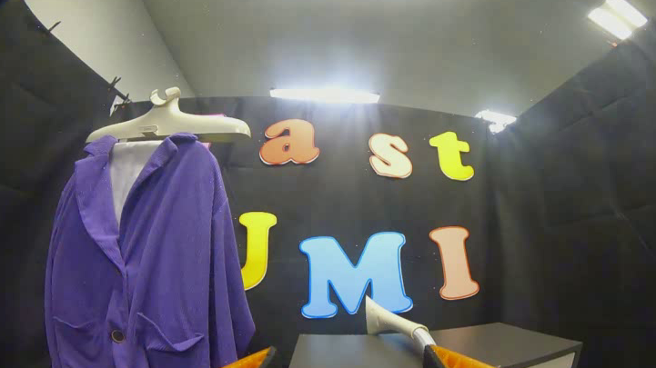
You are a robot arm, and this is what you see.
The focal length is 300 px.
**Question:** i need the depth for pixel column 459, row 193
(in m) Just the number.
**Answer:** 1.082

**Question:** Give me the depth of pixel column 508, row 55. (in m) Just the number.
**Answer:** 2.283

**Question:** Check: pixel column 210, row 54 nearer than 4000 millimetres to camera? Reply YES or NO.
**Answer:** YES

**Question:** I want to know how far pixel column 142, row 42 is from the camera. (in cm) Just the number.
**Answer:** 183.7

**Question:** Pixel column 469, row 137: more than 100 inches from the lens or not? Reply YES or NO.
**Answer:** NO

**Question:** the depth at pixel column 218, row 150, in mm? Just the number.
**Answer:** 1114

